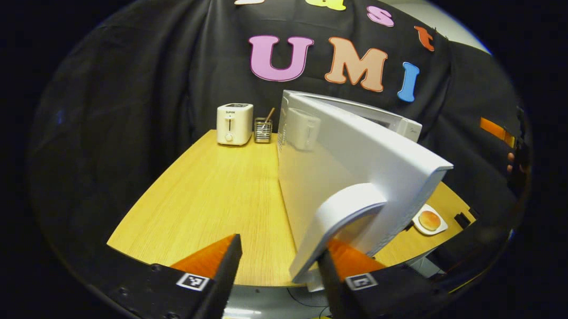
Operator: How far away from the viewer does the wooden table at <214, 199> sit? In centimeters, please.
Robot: 33.0 centimeters.
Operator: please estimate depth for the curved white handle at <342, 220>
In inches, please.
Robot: 3.5 inches.
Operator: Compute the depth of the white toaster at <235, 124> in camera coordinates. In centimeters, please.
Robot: 56.3 centimeters.
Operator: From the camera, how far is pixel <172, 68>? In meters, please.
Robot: 0.515 meters.
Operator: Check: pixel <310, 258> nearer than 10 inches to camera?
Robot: Yes.
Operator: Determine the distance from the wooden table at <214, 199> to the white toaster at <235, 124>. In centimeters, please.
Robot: 33.2 centimeters.
